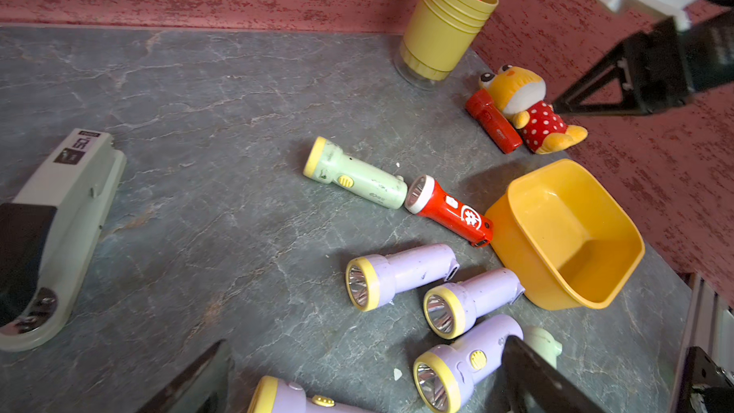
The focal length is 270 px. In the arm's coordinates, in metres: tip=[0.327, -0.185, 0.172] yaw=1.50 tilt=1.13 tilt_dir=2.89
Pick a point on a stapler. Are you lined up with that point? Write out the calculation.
Stapler: at (71, 208)
Where the gripper would land if lowered vertically: (297, 383)
Offset right in the picture ≈ -0.177 m
Offset up in the picture ≈ 0.092 m
Picture right, in the arm's axes = (cos(yaw), sin(yaw)) = (cos(1.50), sin(1.50)) = (0.071, 0.997)
Picture up, in the arm's axes = (-sin(yaw), cos(yaw)) = (-0.997, 0.071)
Move = offset right × picture right + offset up × picture up = -0.177 × (0.071, 0.997) + 0.092 × (-0.997, 0.071) = (-0.104, -0.170) m
New position = tip + move = (0.327, -0.185) + (-0.104, -0.170) = (0.223, -0.355) m
Length of the move = √((-0.104)² + (-0.170)²) = 0.199 m
Lined up (within 0.02 m)? 0.199 ≥ 0.02, so no
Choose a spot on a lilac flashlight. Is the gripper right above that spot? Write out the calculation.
Lilac flashlight: at (449, 367)
Where the gripper would land if lowered vertically: (297, 383)
Offset right in the picture ≈ 0.116 m
Offset up in the picture ≈ 0.009 m
Picture right, in the arm's axes = (cos(yaw), sin(yaw)) = (cos(1.50), sin(1.50)) = (0.071, 0.997)
Picture up, in the arm's axes = (-sin(yaw), cos(yaw)) = (-0.997, 0.071)
Move = offset right × picture right + offset up × picture up = 0.116 × (0.071, 0.997) + 0.009 × (-0.997, 0.071) = (-0.001, 0.116) m
New position = tip + move = (0.327, -0.185) + (-0.001, 0.116) = (0.326, -0.069) m
Length of the move = √((-0.001)² + 0.116²) = 0.116 m
Lined up (within 0.02 m)? 0.116 ≥ 0.02, so no
